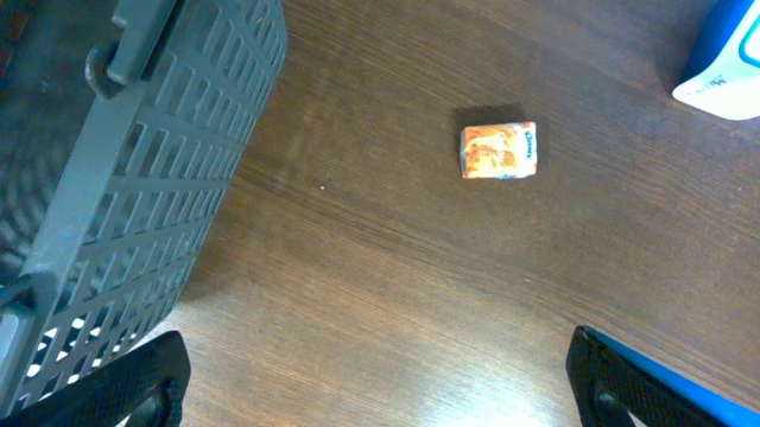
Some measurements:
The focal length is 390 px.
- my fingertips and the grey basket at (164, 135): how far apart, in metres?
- 0.186 m
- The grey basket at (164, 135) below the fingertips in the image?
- no
